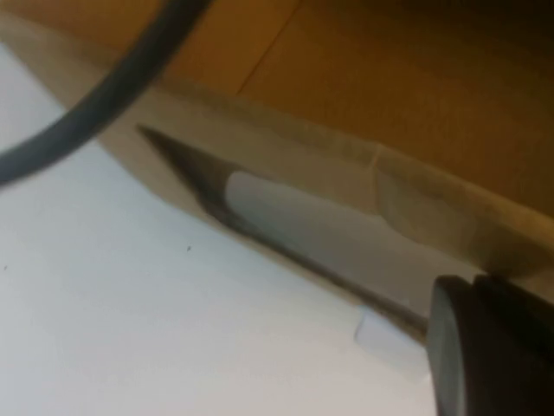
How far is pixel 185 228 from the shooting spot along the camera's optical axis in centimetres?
45.1

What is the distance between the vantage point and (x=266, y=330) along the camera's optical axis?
395mm

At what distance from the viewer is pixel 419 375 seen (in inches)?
14.03

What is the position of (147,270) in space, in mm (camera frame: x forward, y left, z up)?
(442, 103, -48)

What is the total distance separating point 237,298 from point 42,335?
16.9 cm

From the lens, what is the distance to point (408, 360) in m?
0.36

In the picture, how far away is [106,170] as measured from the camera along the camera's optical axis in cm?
50.0

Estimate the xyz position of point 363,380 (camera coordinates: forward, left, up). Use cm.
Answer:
(36.3, -6.5, -11.5)

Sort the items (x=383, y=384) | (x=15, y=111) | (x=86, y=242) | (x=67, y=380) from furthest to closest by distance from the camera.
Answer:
(x=15, y=111) > (x=86, y=242) > (x=67, y=380) > (x=383, y=384)

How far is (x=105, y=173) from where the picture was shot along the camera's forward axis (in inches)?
19.62

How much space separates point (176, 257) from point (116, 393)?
11.3 cm

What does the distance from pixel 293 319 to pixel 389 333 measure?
0.233ft

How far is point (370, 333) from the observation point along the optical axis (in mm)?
376

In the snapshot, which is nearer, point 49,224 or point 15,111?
point 49,224

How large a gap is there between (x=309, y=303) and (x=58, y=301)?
217 mm

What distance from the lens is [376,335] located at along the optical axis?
374 millimetres

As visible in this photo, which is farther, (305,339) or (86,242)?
(86,242)

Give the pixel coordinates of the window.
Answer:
(303,221)
